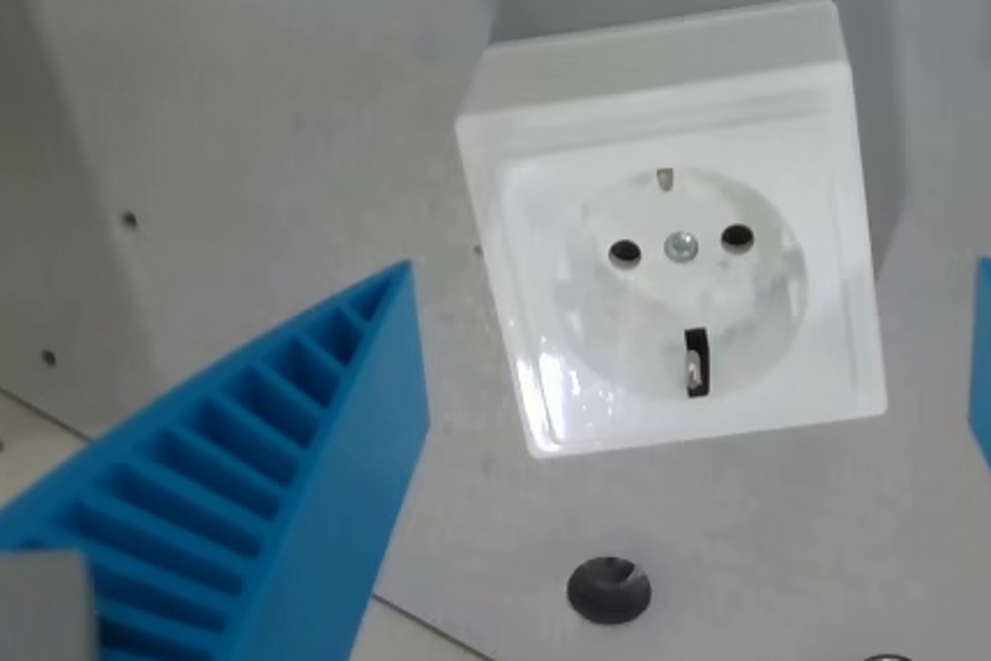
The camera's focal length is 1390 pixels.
Side to side, the width of the white socket is about 6.0 cm.
